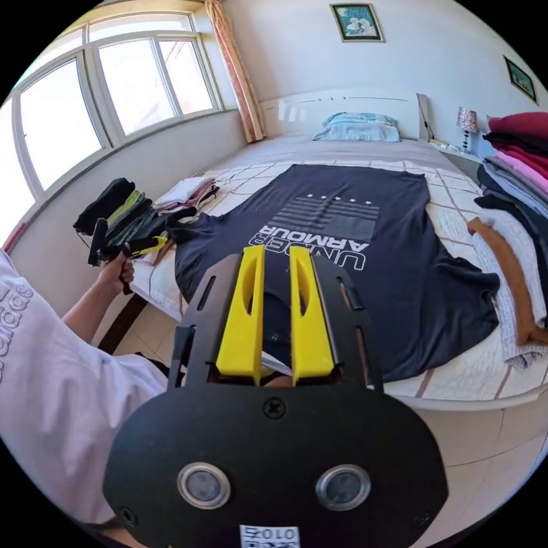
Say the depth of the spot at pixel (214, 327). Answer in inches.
2.8in
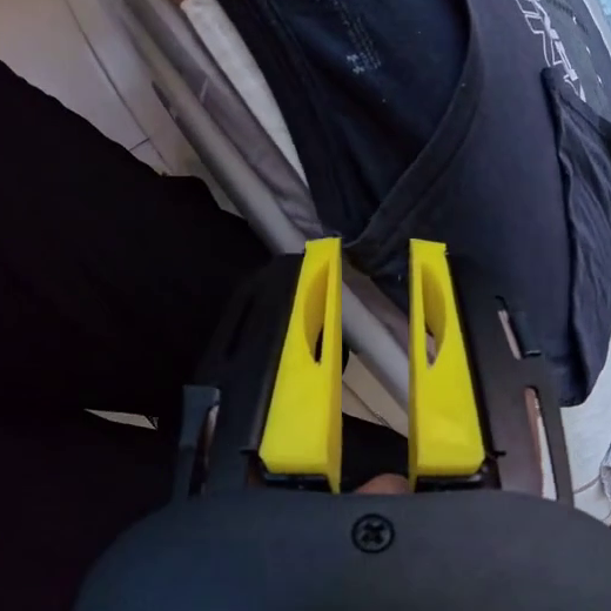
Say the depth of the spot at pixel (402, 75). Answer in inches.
4.9in
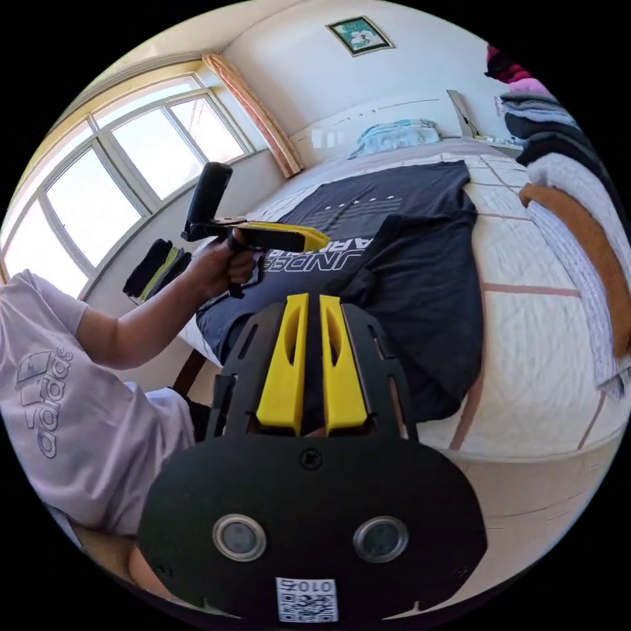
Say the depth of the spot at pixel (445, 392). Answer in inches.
4.9in
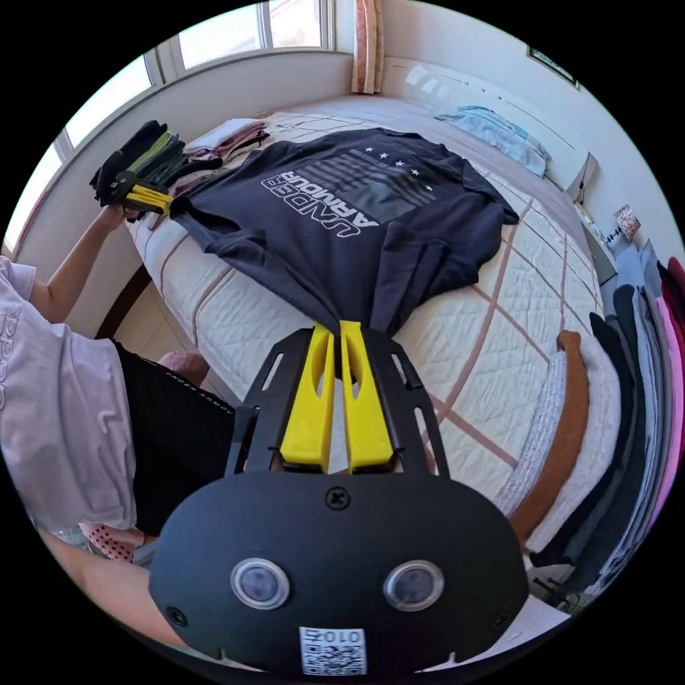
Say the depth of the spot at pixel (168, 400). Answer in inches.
9.9in
